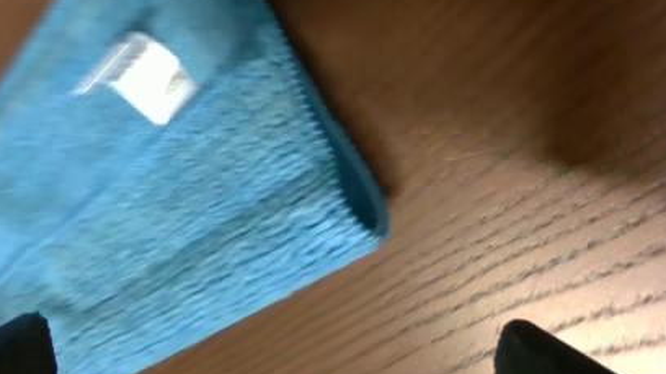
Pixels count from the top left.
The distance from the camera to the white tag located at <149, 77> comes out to 15.3 cm.
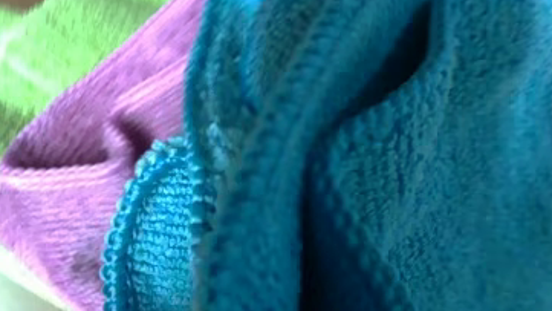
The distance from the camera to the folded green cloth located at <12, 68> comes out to 17.1 cm.
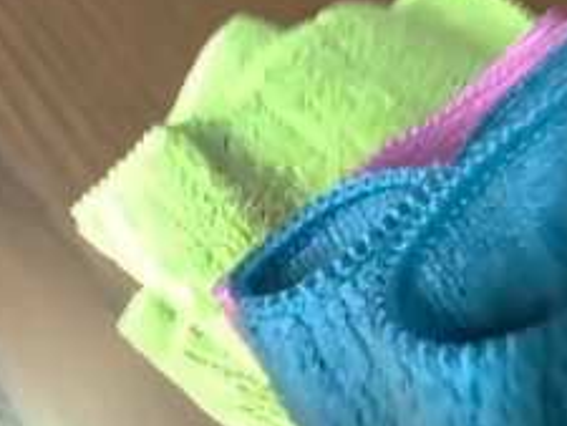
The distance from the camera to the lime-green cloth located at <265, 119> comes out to 21.0 cm.
